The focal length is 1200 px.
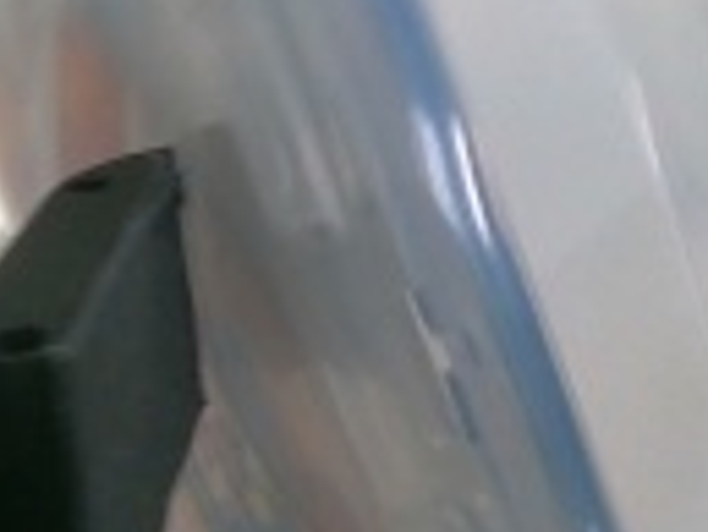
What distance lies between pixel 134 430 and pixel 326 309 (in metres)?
0.027

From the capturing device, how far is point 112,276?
88 mm

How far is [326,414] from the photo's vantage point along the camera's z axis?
0.119m

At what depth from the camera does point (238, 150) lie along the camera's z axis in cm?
11.3

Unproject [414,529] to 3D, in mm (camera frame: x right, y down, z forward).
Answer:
(6, 26, 117)

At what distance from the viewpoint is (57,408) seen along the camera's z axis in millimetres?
78

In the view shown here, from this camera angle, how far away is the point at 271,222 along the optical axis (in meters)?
0.113

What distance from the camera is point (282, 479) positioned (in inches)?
5.13

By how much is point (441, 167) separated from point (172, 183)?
0.024m

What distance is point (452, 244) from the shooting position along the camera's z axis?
0.333ft

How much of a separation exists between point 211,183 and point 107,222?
24 millimetres

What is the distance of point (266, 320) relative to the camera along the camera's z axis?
0.120 meters

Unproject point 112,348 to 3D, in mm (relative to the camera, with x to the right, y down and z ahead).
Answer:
(-17, 6, 86)
